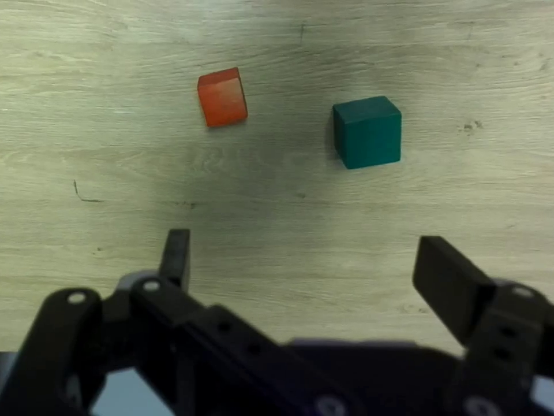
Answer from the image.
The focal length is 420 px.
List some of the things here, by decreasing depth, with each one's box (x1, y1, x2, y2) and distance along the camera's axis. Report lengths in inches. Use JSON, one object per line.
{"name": "orange block", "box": [197, 68, 248, 127], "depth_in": 15.6}
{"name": "green cube", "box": [333, 96, 402, 169], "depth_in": 14.9}

